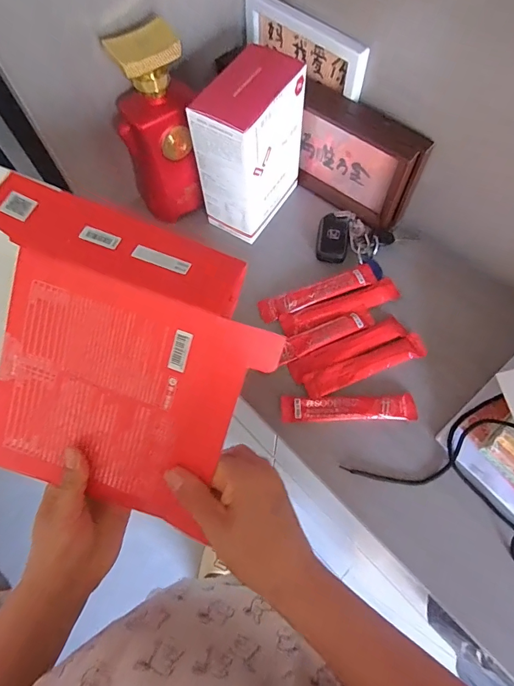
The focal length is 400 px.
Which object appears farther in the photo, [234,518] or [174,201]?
[174,201]

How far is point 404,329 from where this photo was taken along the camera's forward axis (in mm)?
477

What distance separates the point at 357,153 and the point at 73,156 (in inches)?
13.27

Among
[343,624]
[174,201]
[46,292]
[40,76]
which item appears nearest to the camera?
[343,624]

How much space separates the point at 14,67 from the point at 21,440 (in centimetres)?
33.5

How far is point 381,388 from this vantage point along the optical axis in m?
0.452

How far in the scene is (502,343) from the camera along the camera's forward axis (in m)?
0.478

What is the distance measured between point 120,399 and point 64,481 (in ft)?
0.252

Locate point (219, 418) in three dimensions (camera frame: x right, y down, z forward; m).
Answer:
(-0.027, 0.055, 0.291)

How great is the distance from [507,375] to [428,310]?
125 millimetres

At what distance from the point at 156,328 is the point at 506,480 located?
370mm

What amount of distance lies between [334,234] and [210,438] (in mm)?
334

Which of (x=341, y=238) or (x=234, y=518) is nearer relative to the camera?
(x=234, y=518)

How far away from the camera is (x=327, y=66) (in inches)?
18.61

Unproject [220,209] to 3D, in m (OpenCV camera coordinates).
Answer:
(-0.046, -0.169, 0.509)

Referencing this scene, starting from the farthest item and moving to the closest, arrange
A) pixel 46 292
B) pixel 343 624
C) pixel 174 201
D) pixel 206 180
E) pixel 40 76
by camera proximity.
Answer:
pixel 174 201 → pixel 206 180 → pixel 40 76 → pixel 46 292 → pixel 343 624

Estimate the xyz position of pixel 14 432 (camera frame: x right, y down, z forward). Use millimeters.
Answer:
(-196, 72, 324)

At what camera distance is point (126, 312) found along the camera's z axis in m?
0.289

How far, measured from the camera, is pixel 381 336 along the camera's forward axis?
1.542 feet

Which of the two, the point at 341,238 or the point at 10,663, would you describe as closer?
the point at 10,663

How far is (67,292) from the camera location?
0.296 metres

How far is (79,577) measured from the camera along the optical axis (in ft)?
1.017

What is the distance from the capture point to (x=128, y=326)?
290mm
